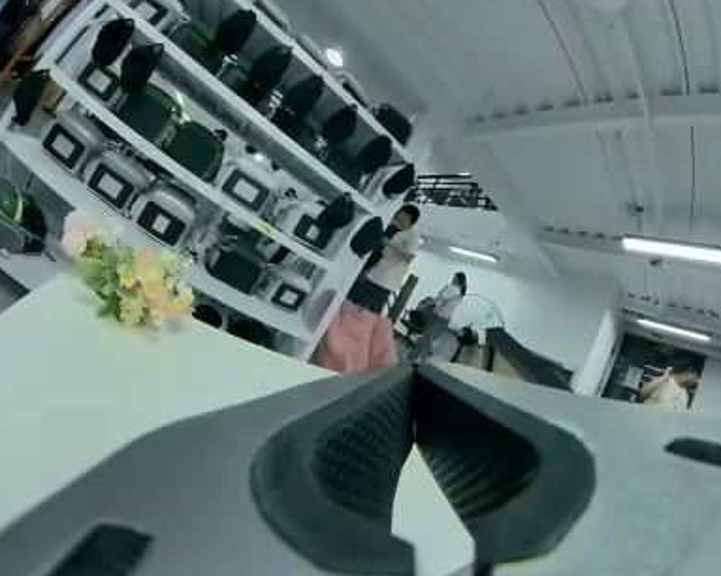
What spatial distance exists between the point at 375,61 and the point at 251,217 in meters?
1.78

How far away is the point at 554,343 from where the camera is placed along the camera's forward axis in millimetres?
3969

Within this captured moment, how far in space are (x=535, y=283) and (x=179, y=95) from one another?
209.38 inches

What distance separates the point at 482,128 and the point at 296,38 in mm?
1810

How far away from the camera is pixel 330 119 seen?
134.2cm

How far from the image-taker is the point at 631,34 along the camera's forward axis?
28.83 inches

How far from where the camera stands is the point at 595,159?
5.830ft

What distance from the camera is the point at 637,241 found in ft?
6.06

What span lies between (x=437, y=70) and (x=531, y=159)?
1307 mm

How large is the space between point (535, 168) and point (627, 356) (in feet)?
16.16

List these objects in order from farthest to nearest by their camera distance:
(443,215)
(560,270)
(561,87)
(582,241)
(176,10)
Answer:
(443,215) → (560,270) → (582,241) → (561,87) → (176,10)

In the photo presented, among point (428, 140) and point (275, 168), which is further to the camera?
point (428, 140)

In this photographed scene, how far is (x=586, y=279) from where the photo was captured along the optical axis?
12.507 ft

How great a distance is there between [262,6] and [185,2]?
55.3 centimetres

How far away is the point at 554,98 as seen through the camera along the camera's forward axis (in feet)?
4.98

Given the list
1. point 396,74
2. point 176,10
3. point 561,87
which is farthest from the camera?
point 396,74

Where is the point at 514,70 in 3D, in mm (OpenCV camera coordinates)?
(1118, -1587, 1505)

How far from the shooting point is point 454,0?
1.22 meters

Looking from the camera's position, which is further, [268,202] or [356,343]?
[356,343]

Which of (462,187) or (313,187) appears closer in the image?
(313,187)

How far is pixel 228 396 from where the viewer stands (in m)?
0.47

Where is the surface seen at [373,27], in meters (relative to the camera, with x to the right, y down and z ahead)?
(0.030, -2.021, 1.653)

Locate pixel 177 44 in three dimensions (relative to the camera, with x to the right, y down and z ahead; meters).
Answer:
(-0.994, -1.154, 1.013)
